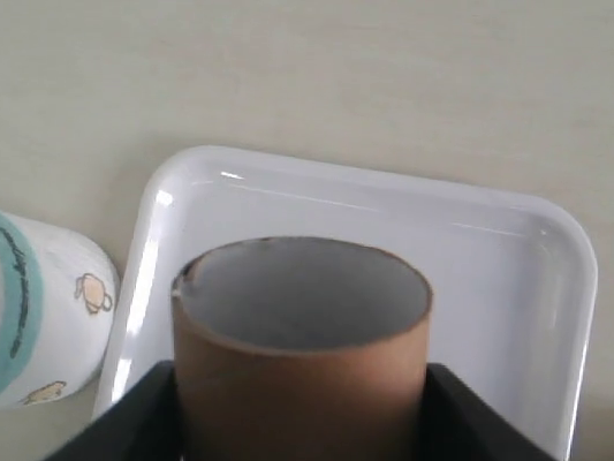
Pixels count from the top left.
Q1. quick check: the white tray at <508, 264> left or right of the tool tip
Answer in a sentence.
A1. The side of the gripper that the white tray at <508, 264> is on is the right.

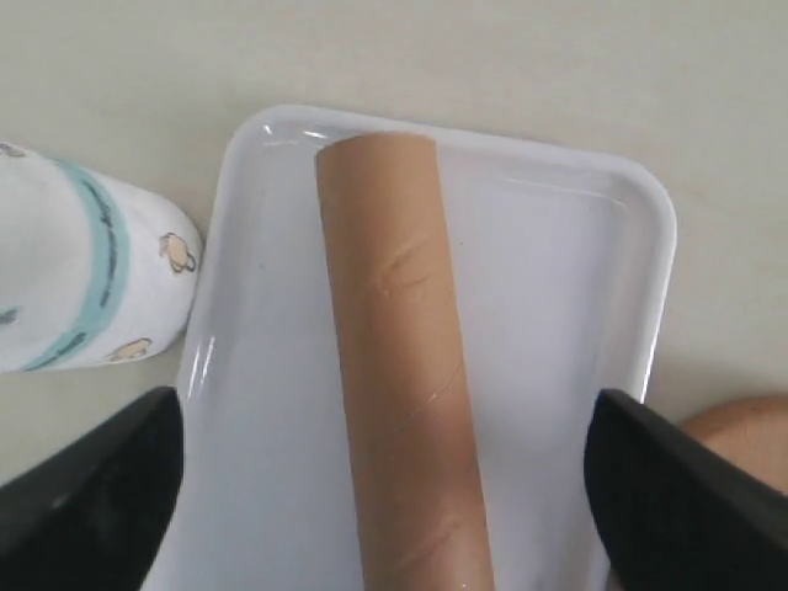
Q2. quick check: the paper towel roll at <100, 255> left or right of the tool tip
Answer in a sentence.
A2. The side of the gripper that the paper towel roll at <100, 255> is on is the left.

